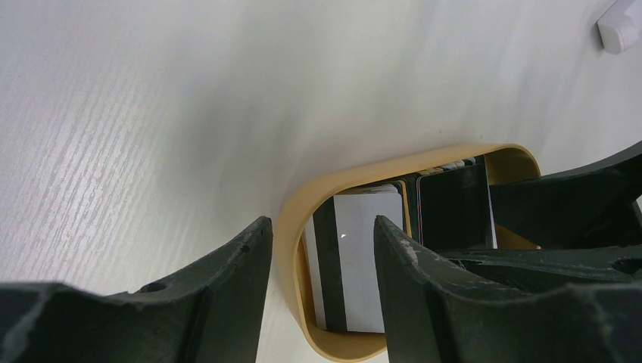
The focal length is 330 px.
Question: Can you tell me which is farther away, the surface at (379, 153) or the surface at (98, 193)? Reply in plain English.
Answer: Measured from the camera, the farther of the surface at (379, 153) and the surface at (98, 193) is the surface at (379, 153).

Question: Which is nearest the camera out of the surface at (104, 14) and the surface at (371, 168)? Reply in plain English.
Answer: In the depth comparison of the surface at (104, 14) and the surface at (371, 168), the closer one is the surface at (104, 14).

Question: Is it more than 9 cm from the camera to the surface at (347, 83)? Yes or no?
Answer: Yes

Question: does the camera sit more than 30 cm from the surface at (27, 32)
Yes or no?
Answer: No

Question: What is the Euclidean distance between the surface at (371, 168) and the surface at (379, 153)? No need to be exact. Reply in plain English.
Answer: The distance of the surface at (371, 168) from the surface at (379, 153) is about 2 cm.

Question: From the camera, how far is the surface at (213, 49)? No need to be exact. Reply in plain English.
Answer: The surface at (213, 49) is at a depth of 17 cm.

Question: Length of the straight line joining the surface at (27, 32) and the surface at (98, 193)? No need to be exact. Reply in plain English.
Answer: The vector from the surface at (27, 32) to the surface at (98, 193) has a length of 7 cm.

